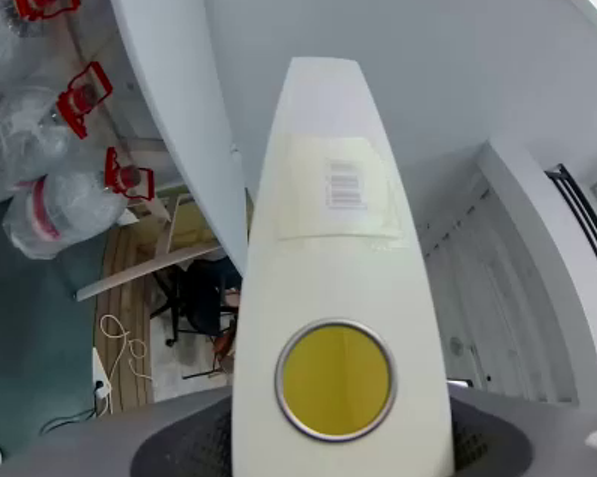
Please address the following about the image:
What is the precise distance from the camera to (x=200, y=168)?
1.754 ft

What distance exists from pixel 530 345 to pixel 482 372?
0.741 m

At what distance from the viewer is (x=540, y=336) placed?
40.95 inches

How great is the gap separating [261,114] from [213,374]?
228.0cm

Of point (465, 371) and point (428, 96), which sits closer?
point (428, 96)

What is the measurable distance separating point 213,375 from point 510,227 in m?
3.108

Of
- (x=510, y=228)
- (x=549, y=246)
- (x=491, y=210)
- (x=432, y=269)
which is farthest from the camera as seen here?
(x=432, y=269)

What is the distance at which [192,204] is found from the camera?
1.528 metres

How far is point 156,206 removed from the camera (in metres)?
0.855

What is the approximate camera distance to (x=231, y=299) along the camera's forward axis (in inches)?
84.64

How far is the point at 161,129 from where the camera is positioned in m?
0.380

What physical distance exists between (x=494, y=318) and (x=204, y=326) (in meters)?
2.553

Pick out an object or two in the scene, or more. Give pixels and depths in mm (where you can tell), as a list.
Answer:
- board [335,240]
- table [191,255]: 818 mm

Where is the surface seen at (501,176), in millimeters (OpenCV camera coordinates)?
(1350, -489, 1170)

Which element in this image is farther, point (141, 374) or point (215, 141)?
point (141, 374)

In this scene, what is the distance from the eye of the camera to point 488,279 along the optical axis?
161.1 cm

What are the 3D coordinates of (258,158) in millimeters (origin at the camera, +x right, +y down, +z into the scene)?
(-230, -454, 1293)

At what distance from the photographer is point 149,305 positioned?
1464mm
